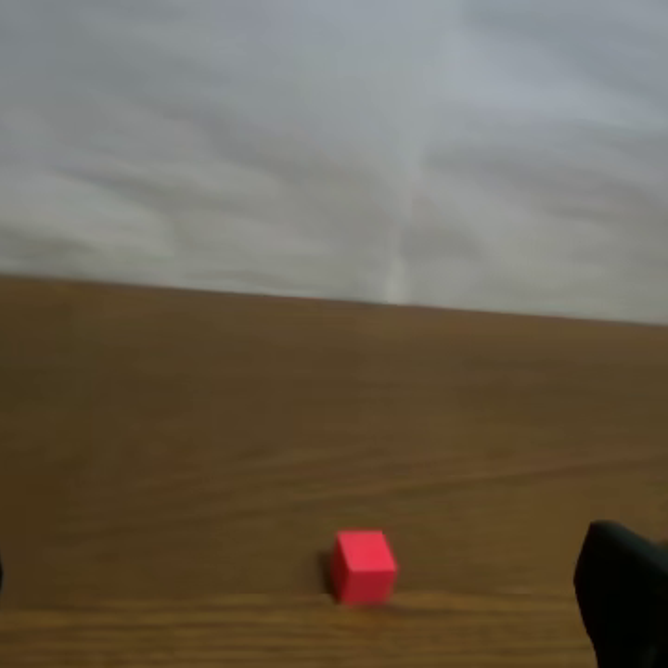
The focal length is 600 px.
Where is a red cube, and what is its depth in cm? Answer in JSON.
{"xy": [360, 563], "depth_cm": 30.9}
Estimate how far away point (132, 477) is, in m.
0.38
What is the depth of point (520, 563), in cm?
35.9
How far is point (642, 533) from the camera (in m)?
0.40
